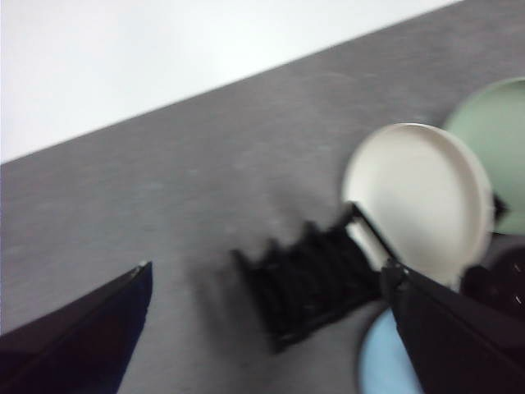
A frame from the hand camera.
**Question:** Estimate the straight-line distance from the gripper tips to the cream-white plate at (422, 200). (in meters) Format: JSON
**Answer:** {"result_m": 0.381}

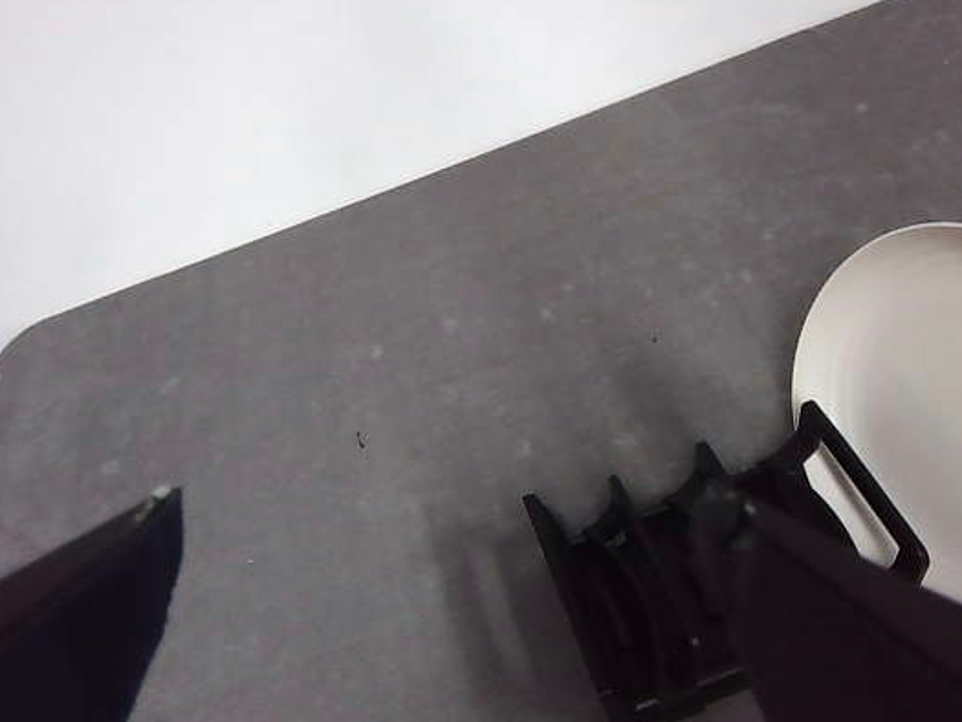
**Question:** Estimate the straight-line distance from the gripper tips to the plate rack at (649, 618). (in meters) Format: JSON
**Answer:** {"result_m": 0.382}

